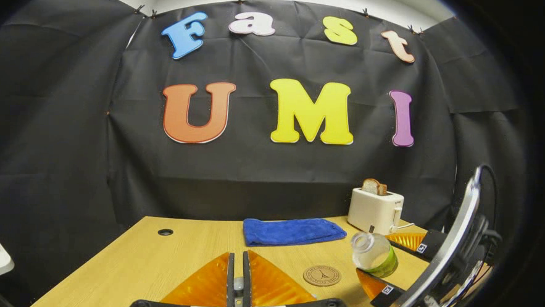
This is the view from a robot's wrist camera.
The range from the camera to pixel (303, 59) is seventy-nine centimetres.
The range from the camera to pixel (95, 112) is fifty-seven centimetres.
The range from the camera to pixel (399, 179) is seventy-eight centimetres.
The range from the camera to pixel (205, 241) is fifty-one centimetres.
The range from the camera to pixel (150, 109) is seventy-one centimetres.
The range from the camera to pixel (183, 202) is seventy centimetres.
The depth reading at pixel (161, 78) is seventy-four centimetres.
